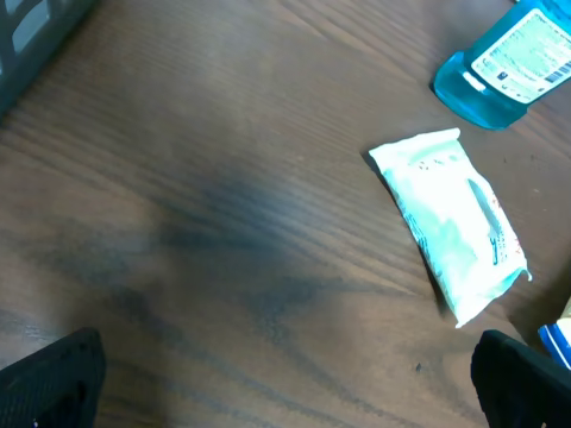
Tell me how far into the scene pixel (408, 289) sits, measured from the camera.

roughly 0.244 m

Roughly how far is pixel (472, 70) from pixel (408, 289) in the actual scene?

roughly 0.176 m

What's the range from the camera to pixel (194, 392)?

roughly 0.179 m

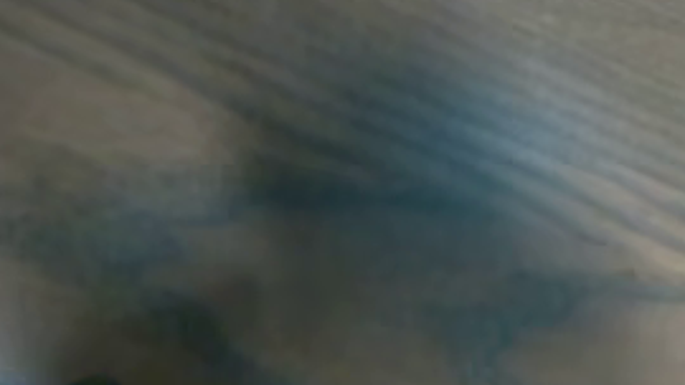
Tell me how far into the scene pixel (655, 18) sits, measured from the camera.

roughly 0.244 m

Roughly how far is pixel (475, 234) from pixel (503, 282) in the actual scene?

roughly 0.014 m

What's the range from the camera to pixel (475, 234)?

roughly 0.214 m

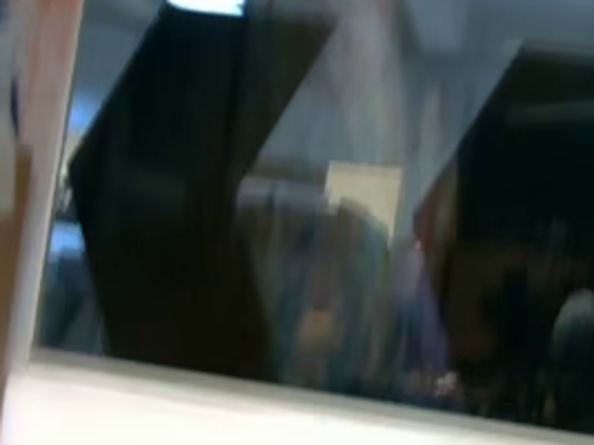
Tell me how far into the scene pixel (457, 308) sits, measured from the camera.

roughly 0.779 m

Roughly how far is pixel (38, 216) from pixel (136, 328) in the actual scene?

roughly 0.165 m

What's the range from the camera to pixel (463, 90)?

roughly 0.793 m

